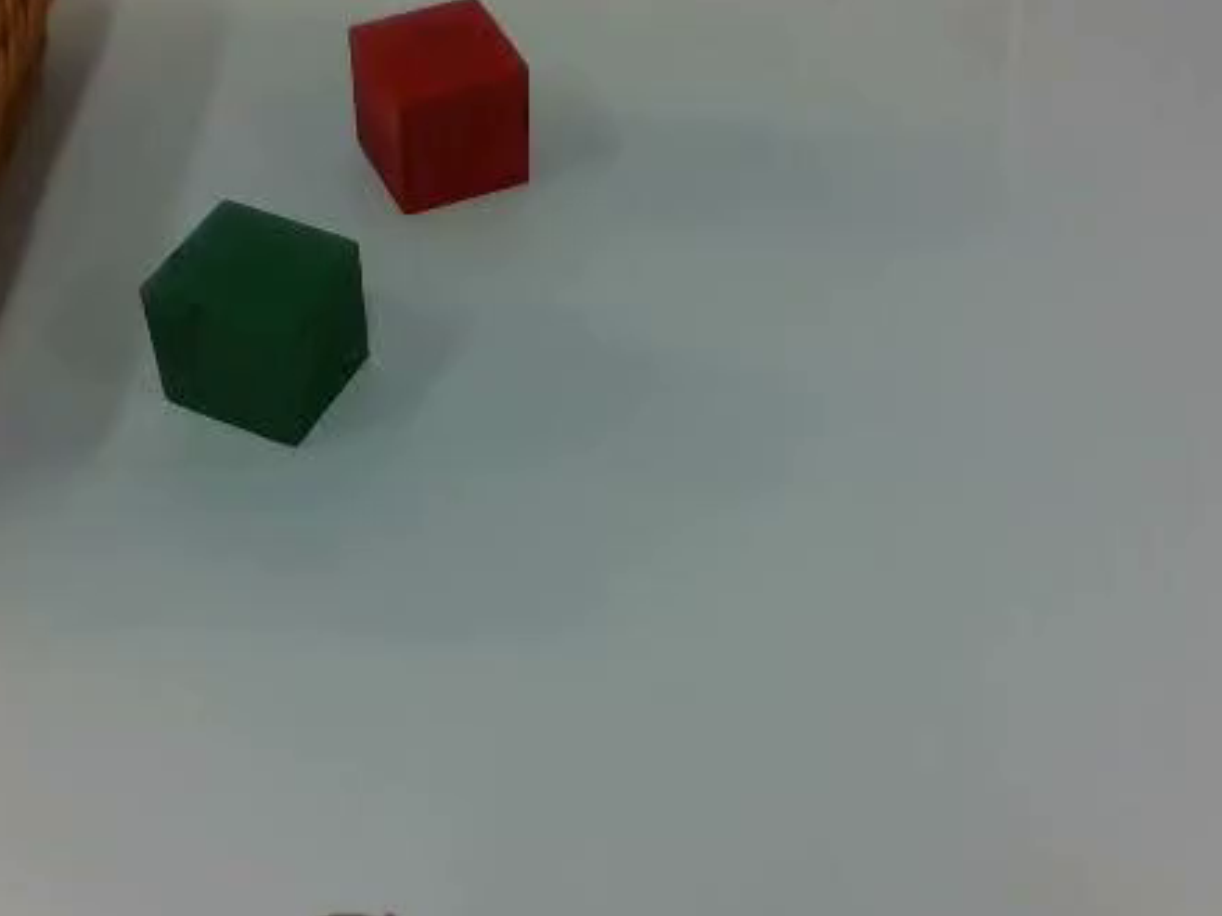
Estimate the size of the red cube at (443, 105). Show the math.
True size ≈ 6.7 cm
Edge pixels: (419, 10), (467, 200)
Apparent size = √((467 − 419)² + (200 − 10)²) = 196 px
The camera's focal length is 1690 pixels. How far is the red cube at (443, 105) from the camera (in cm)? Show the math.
Depth = focal length × true size / apparent size = 1690 × 6.7 / 196 = 57.8 cm
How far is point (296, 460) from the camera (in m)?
0.533
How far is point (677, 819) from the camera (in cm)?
44.6
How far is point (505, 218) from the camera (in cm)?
60.8
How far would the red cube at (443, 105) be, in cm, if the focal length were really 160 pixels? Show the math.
Depth = focal length × true size / apparent size = 160 × 6.7 / 196 = 5.5 cm
